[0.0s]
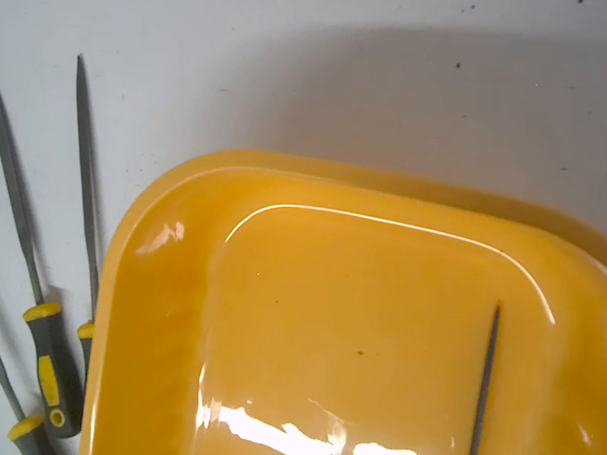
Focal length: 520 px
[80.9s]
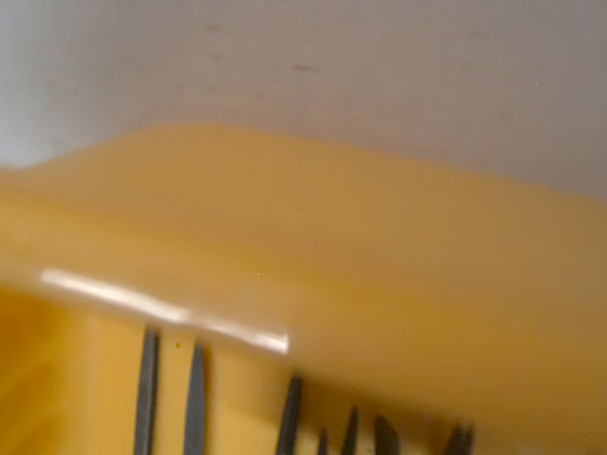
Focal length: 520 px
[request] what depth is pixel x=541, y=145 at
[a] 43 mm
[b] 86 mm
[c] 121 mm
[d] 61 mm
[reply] [b] 86 mm
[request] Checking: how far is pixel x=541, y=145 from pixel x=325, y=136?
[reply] 33 mm
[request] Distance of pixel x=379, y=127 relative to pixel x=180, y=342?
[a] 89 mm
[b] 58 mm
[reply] [b] 58 mm
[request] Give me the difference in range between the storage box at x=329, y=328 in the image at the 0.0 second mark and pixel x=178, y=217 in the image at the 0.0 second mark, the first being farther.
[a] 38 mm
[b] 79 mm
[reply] [a] 38 mm
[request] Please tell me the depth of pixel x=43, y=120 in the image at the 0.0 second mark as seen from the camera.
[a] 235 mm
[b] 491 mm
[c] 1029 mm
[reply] [a] 235 mm
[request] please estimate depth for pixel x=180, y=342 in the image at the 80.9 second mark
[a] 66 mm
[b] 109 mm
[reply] [b] 109 mm
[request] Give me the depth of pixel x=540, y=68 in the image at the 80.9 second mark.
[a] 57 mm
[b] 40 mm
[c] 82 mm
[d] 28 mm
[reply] [c] 82 mm
